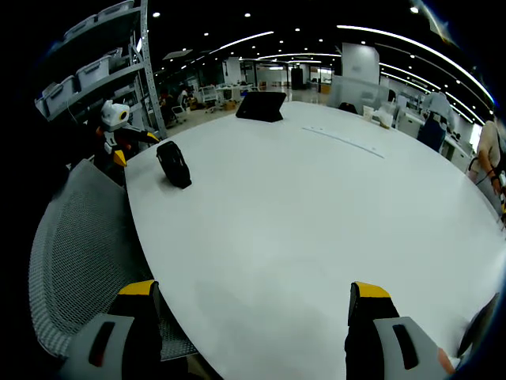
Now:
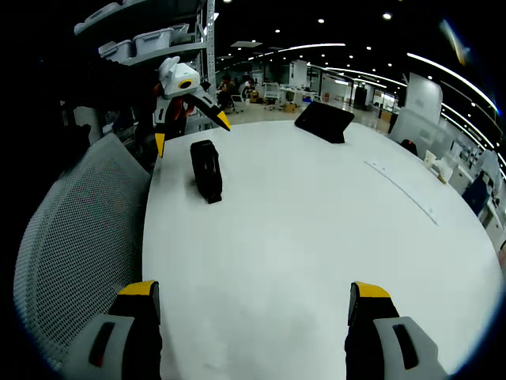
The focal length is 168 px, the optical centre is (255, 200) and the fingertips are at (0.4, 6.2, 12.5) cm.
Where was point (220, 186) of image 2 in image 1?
[188, 173]
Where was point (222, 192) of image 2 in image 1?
[190, 178]
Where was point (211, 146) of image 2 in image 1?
[174, 145]
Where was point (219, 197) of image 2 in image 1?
[189, 181]
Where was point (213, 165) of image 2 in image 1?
[179, 157]
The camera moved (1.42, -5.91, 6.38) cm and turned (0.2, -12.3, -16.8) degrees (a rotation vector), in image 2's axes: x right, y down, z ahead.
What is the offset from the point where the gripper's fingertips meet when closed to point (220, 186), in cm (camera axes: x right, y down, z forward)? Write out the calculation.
Same point in image 1: (188, 173)
Lens distortion: too large to triangulate
Estimated depth ≈ 28.3 cm
Right of the camera = (x − centre x) × depth ÷ focal length = (220 − 255) × 28.3 ÷ 168 = -5.9 cm
Down from the camera = (y − centre y) × depth ÷ focal length = (186 − 200) × 28.3 ÷ 168 = -2.4 cm
From the fingertips = (right, down, depth) − fingertips = (-5.9, -2.4, 28.3) − (0.4, 6.2, 12.5) = (-6.3, -8.6, 15.8) cm
Between the fingers? no
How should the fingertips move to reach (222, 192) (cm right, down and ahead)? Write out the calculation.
Same point in image 1: (190, 178)
Lens distortion: too large to triangulate
Estimated depth ≈ 30.1 cm
Right of the camera = (x − centre x) × depth ÷ focal length = (222 − 255) × 30.1 ÷ 168 = -5.9 cm
Down from the camera = (y − centre y) × depth ÷ focal length = (192 − 200) × 30.1 ÷ 168 = -1.4 cm
From the fingertips = (right, down, depth) − fingertips = (-5.9, -1.4, 30.1) − (0.4, 6.2, 12.5) = (-6.3, -7.6, 17.6) cm
Between the fingers? no
